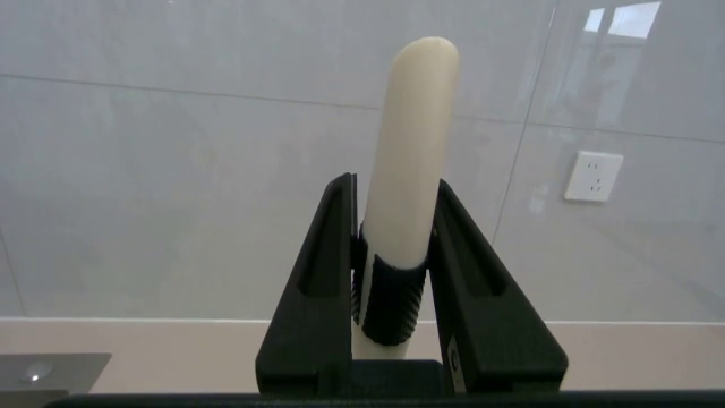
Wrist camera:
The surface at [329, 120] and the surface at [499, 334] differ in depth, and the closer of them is the surface at [499, 334].
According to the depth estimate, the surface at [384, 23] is 0.48 metres from the camera.
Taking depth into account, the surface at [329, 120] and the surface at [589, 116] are 0.41 metres apart.
